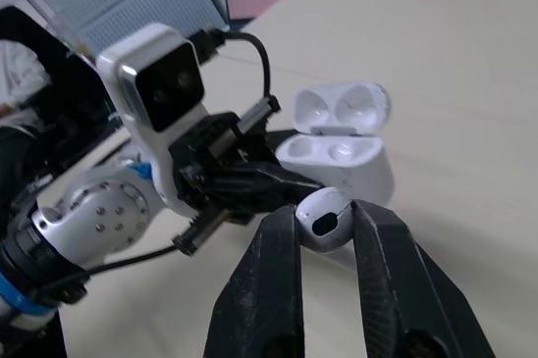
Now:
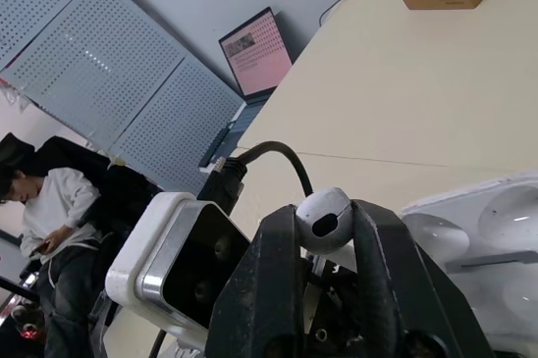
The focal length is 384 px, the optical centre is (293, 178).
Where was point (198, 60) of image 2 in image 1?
out of view
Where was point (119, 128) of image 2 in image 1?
[90, 14]
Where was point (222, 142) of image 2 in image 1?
hidden
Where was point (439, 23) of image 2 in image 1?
out of view
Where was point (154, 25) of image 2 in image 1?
out of view
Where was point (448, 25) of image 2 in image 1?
out of view
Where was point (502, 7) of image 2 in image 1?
out of view
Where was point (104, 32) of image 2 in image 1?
out of view
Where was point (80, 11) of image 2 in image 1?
out of view
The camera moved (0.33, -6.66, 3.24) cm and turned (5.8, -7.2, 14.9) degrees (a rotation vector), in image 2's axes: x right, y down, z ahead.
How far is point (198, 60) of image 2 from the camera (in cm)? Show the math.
Same point in image 1: out of view, so can't triangulate
Depth by eye ≈ 140.2 cm
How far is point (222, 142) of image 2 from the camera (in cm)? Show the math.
Same point in image 1: hidden, so can't triangulate
Depth by eye ≈ 133.0 cm
